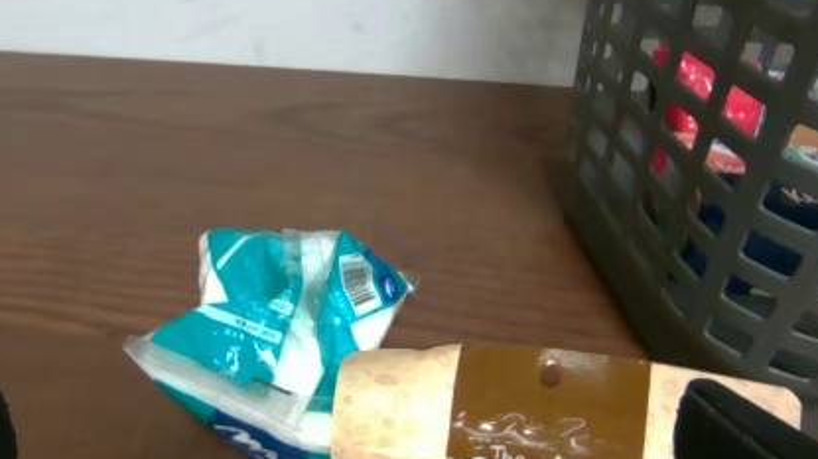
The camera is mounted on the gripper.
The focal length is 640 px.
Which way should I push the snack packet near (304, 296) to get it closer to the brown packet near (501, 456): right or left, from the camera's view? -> right
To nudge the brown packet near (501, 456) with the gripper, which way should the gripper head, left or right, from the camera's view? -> right
